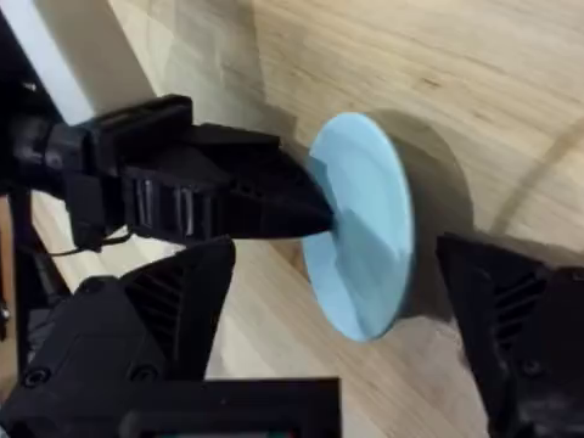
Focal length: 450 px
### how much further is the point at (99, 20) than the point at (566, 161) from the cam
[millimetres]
78mm.

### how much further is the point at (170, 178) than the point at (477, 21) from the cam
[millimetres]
34mm.

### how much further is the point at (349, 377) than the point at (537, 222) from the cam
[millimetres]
101mm.

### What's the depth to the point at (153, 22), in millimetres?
389mm.

